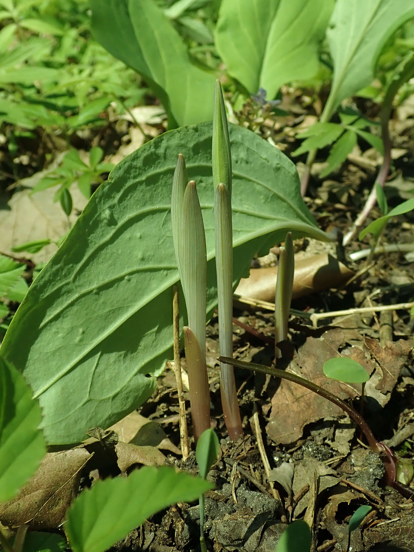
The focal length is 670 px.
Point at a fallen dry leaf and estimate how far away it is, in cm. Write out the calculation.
Location: (304, 399)
Edges: (274, 441), (351, 330)
Size in the image = √((351 − 274)² + (441 − 330)²) = 135 px
True size ≈ 5.2 cm
Depth = focal length × true size ÷ size in the image = 670 × 5.2 ÷ 135 = 25.8 cm
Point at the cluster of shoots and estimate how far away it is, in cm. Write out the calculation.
Location: (199, 276)
Edges: (207, 428), (218, 80)
Size in the image = √((218 − 207)² + (428 − 80)²) = 348 px
True size ≈ 11.3 cm
Depth = focal length × true size ÷ size in the image = 670 × 11.3 ÷ 348 = 21.8 cm
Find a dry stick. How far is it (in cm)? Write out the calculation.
Location: (178, 375)
Edges: (174, 285), (186, 459)
Size in the image = √((186 − 174)² + (459 − 285)²) = 174 px
True size ≈ 6.4 cm
Depth = focal length × true size ÷ size in the image = 670 × 6.4 ÷ 174 = 24.6 cm
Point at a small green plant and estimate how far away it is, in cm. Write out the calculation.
Location: (283, 292)
Edges: (278, 357), (288, 232)
Size in the image = √((288 − 278)² + (357 − 232)²) = 125 px
True size ≈ 4.7 cm
Depth = focal length × true size ÷ size in the image = 670 × 4.7 ÷ 125 = 25.2 cm
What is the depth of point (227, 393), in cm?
24.0
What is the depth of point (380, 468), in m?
0.238
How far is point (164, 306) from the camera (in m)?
0.250
